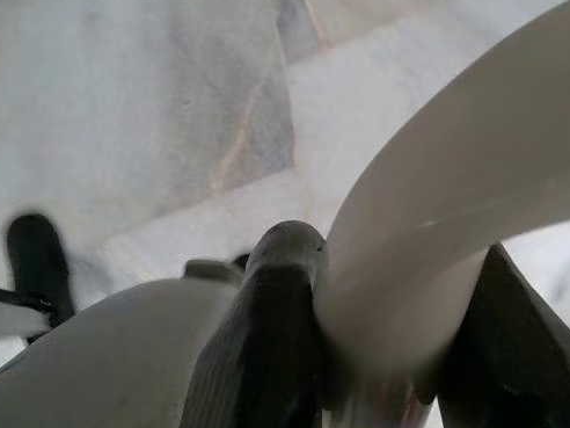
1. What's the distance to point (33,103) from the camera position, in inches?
25
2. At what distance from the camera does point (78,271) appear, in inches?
26
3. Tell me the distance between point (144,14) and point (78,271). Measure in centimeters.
36
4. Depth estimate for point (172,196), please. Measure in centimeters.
63
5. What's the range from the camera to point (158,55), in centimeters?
62
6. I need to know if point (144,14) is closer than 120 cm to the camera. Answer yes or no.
yes
